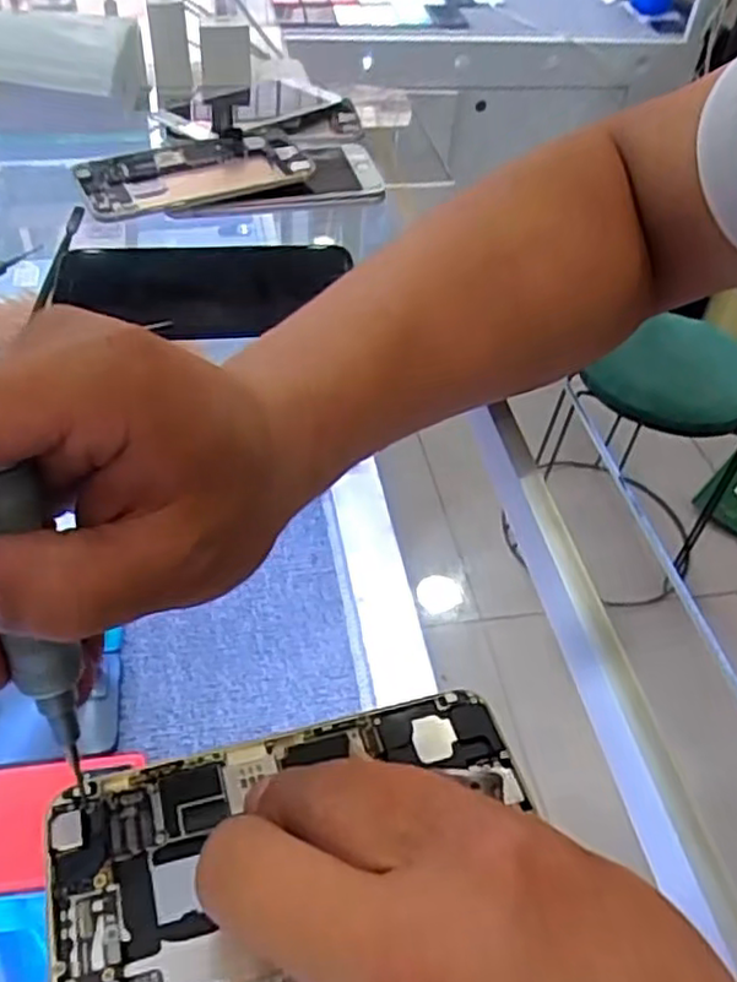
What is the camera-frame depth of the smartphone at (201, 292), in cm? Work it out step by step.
Edges: (57, 272), (349, 270)
Real size across the line of sight: about 15.3 cm
Apparent size = sqrt((349 - 57)^2 + (272 - 270)^2) = 292 px
Focal length: about 780 px
Distance from the camera = focal length * real size / apparent size = 780 * 15.3 / 292 = 40.9 cm
